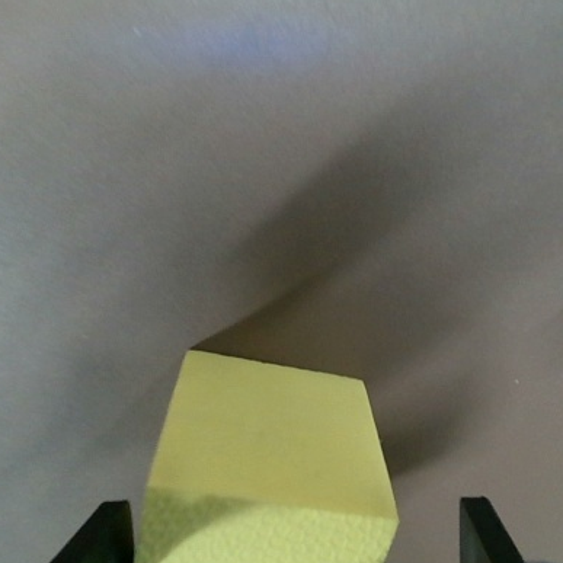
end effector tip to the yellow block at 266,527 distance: 3.7 centimetres
